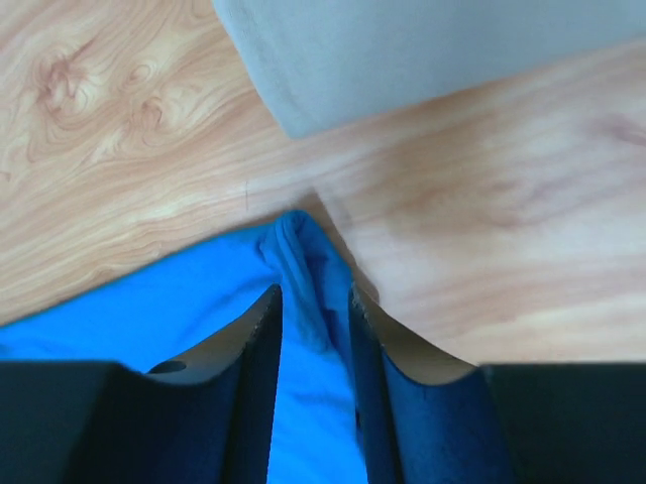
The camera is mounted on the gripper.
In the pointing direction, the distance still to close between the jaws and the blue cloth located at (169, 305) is 42 mm.
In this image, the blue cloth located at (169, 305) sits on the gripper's left.
